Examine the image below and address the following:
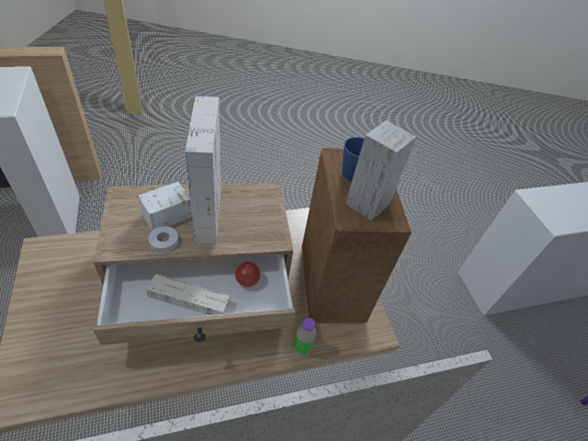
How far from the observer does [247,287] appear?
3.538 ft

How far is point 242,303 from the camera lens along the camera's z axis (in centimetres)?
106.4

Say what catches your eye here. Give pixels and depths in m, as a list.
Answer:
- bottle [304,337]: 1.025 m
- box [379,169]: 0.811 m

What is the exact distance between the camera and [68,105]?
2300 mm

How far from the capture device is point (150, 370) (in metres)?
1.030

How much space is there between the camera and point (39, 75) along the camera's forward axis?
7.044 feet

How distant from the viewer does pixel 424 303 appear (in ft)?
7.741

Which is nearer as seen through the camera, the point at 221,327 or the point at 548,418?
the point at 221,327

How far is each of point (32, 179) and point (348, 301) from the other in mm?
1680

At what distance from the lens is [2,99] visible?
1775 mm

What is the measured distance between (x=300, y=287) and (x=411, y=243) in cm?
158.9

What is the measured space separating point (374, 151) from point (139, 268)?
27.35 inches

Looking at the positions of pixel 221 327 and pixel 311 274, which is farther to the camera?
pixel 311 274

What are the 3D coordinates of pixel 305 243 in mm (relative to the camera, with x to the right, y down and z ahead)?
(35, 72, 1273)

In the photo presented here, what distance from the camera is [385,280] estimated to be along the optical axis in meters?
1.030

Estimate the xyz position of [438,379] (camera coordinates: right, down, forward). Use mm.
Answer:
(286, 315, 817)

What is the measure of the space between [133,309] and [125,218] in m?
0.244

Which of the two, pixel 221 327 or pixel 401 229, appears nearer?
pixel 401 229
